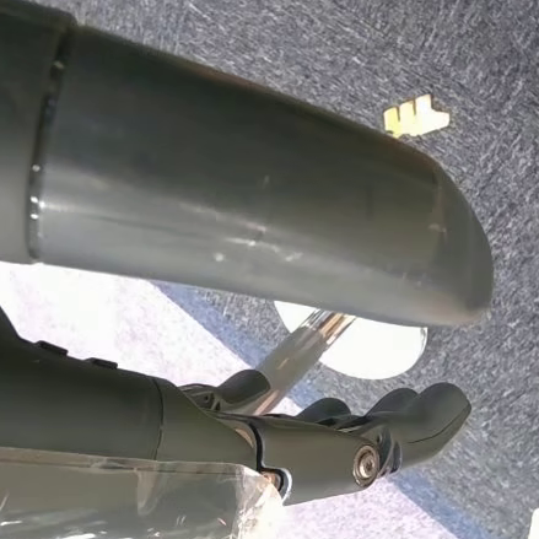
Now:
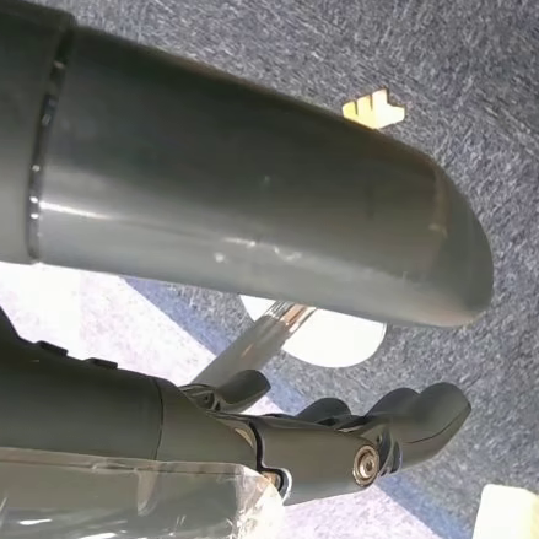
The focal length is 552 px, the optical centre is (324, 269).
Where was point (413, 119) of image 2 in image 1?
[458, 125]
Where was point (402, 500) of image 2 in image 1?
[439, 516]
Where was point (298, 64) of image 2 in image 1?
[339, 70]
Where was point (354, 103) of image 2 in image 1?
[396, 109]
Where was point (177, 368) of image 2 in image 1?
[210, 377]
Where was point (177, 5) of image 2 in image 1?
[215, 13]
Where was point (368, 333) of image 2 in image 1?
[408, 345]
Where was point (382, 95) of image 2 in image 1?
[426, 100]
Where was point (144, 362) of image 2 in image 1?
[176, 371]
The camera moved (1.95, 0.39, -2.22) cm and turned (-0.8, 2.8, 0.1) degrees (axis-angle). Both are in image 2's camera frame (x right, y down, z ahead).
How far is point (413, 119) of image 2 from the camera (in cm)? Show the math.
In image 1: (458, 125)
Lens distortion: small
With the camera's turn undone = (458, 125) rotated by (0.8, -2.8, -0.1) degrees = (430, 118)
Disparity in x = 430 - 413 = 17 px
Pixels from centre = 430 - 324 = 106 px
Depth = (focal length × move right - pixels from centre × move ahead) / disparity = (552 × 1.95 - 106 × (-2.22)) / 17 = (1076.4 - (-235.32)) / 17 = 1311.72 / 17 = 77.2 cm
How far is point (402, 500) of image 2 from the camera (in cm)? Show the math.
In image 1: (439, 516)
Lens distortion: small
With the camera's turn undone = (439, 516) rotated by (0.8, -2.8, -0.1) degrees = (411, 504)
Disparity in x = 411 - 402 = 9 px, too small to triangulate
Estimated depth ≈ 138.3 cm
